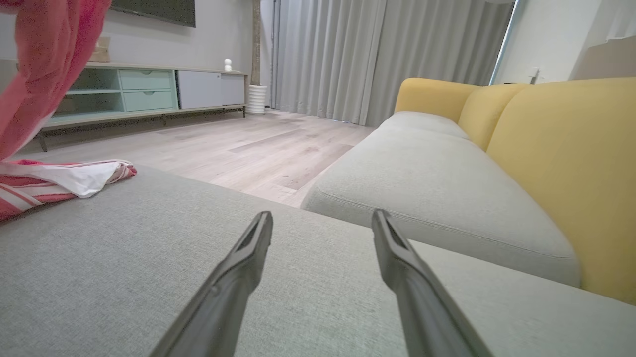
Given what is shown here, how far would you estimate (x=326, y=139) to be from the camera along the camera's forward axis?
7.946 ft

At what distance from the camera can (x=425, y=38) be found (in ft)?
9.492

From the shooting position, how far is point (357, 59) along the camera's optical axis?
3217 millimetres

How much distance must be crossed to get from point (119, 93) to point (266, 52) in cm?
237.0

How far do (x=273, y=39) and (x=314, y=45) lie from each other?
2.125ft

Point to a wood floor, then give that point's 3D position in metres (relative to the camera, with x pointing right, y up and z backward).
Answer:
(248, 143), at (-0.568, 0.447, -1.993)

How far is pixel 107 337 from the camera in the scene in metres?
0.163

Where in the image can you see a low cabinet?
[149,89]

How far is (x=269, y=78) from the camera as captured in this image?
12.163ft

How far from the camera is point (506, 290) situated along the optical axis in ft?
0.874

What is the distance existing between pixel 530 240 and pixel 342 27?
3571mm

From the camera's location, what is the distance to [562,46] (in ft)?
4.430

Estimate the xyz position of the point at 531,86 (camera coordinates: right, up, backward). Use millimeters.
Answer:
(980, 516, -1089)

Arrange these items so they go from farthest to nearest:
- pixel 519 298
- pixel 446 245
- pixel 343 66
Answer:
pixel 343 66, pixel 446 245, pixel 519 298

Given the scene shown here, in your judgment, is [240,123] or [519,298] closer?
[519,298]

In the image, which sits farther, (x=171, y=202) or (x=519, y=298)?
(x=171, y=202)

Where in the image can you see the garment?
(44,89)

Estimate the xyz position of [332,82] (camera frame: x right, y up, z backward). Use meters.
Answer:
(0.198, 1.639, -3.435)

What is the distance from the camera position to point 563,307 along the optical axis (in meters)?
0.252

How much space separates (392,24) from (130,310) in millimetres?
3715
